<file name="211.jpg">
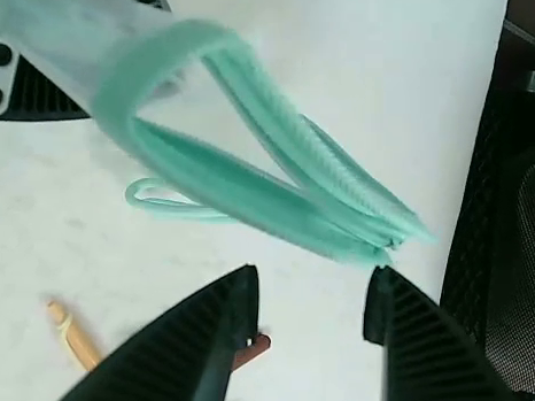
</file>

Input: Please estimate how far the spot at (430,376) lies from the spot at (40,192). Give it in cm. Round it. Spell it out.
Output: Twenty-five centimetres
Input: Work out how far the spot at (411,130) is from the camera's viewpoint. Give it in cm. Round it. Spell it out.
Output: Forty-five centimetres
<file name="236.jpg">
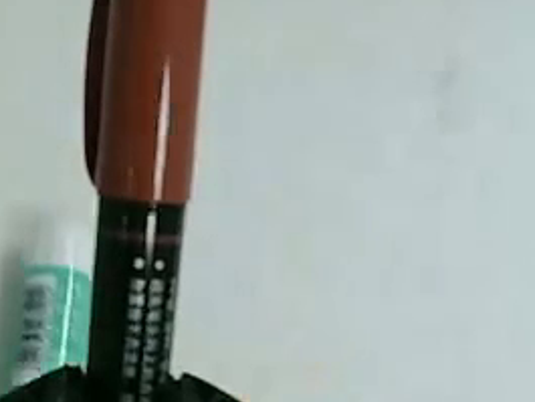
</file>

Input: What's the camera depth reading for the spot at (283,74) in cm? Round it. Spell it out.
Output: Thirty-four centimetres
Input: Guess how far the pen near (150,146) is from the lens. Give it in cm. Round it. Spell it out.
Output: Thirteen centimetres
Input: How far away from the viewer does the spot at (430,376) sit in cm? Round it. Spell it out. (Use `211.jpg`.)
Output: Nine centimetres
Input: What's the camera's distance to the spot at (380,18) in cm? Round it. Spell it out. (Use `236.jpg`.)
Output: Thirty-six centimetres
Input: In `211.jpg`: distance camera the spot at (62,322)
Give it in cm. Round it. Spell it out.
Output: Thirty-one centimetres
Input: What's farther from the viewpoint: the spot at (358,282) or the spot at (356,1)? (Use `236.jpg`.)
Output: The spot at (356,1)
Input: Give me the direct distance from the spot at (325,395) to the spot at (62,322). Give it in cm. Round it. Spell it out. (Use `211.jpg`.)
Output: Twenty-three centimetres
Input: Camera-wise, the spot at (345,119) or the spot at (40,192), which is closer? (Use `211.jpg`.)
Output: The spot at (40,192)
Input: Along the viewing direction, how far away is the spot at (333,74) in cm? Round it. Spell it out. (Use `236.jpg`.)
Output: Thirty-four centimetres
